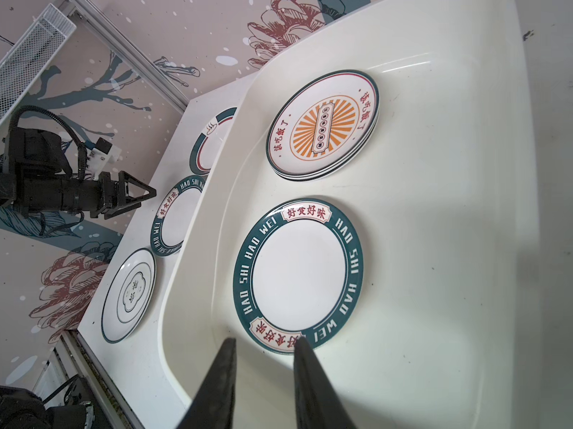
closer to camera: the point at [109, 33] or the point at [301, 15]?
the point at [301, 15]
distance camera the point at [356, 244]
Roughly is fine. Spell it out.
twenty-seven centimetres
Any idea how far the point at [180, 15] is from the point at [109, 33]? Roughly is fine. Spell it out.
twenty-four centimetres
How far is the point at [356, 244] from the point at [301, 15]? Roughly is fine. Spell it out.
forty-six centimetres
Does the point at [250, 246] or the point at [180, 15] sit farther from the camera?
the point at [180, 15]
